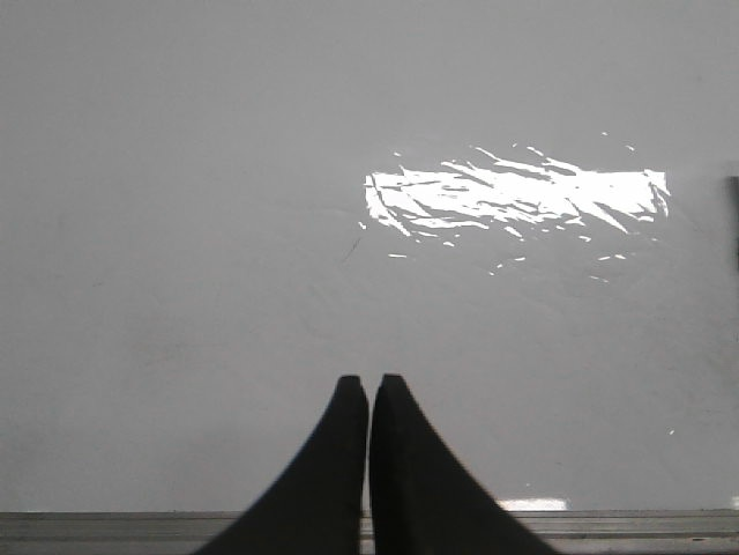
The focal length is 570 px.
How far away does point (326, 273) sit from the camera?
0.28 m

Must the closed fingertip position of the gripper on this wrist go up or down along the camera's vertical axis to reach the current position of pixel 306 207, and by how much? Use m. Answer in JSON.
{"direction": "up", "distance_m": 0.057}

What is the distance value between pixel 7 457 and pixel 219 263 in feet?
0.39

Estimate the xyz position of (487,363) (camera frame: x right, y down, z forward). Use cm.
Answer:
(5.5, 5.1, 26.8)

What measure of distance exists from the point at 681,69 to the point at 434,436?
13.32 inches

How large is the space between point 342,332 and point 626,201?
0.17m

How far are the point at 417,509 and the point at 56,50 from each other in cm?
33.9

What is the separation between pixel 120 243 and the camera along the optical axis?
279mm

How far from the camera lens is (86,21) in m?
0.33

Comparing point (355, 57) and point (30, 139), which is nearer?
point (30, 139)

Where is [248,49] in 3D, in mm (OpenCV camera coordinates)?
(-69, -117, 328)

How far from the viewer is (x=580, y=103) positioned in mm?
329

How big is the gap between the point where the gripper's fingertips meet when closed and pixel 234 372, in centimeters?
15.7

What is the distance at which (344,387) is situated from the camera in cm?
10.8

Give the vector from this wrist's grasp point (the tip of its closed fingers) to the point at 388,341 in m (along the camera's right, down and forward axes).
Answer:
(0.009, 0.008, 0.153)

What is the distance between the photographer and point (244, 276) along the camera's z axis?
10.85 inches

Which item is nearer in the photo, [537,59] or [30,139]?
[30,139]

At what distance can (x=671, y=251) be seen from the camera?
0.974ft

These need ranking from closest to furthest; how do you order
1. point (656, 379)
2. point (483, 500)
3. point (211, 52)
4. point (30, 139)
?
point (483, 500)
point (656, 379)
point (30, 139)
point (211, 52)

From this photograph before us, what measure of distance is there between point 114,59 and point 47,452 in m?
0.21

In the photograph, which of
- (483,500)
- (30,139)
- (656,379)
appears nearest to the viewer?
(483,500)

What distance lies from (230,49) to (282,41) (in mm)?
30

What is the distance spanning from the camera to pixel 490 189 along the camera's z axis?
30.3 cm

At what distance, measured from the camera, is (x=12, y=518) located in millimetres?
239

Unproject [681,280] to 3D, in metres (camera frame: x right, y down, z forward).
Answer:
(0.158, 0.013, 0.291)

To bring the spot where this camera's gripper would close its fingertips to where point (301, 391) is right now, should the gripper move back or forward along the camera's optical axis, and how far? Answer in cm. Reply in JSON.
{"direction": "forward", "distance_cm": 14.1}

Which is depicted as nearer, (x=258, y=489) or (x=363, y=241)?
(x=258, y=489)
